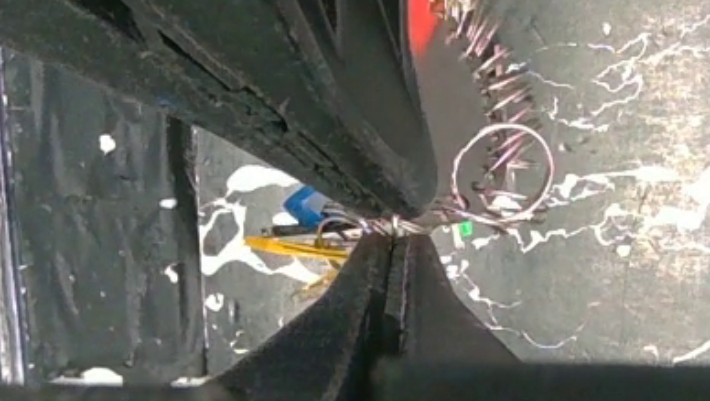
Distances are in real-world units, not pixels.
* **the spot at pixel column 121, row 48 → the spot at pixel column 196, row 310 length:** 21.0 cm
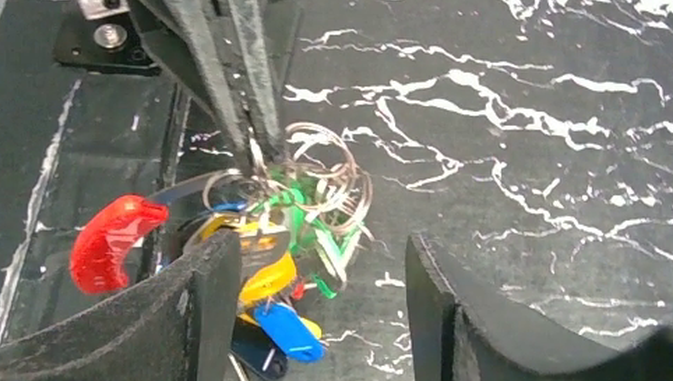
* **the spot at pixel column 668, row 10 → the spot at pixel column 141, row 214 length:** 45.8 cm
